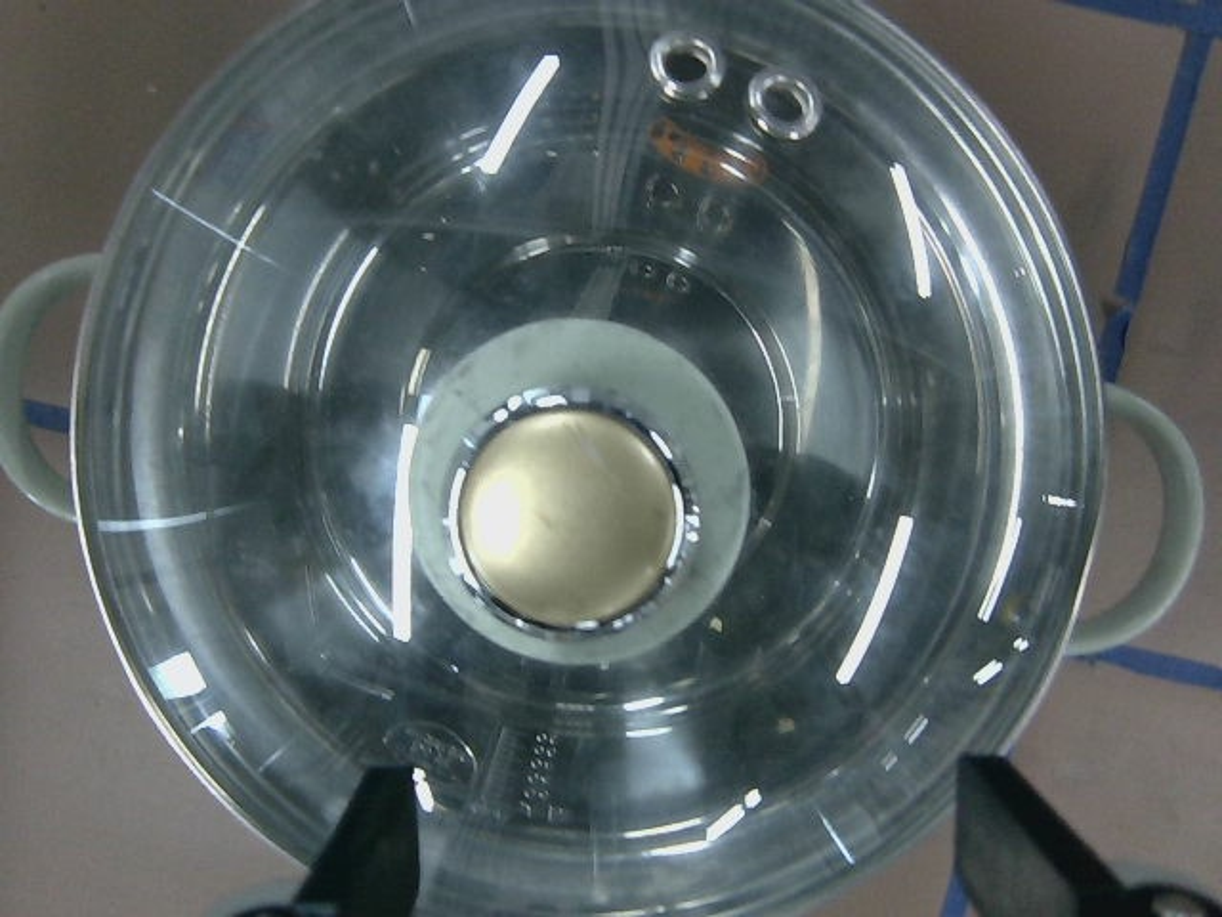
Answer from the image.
> Is the beige knob more than 2 centimetres in width?
Yep
> Camera-to-beige knob range (cm)? Round it.
15 centimetres
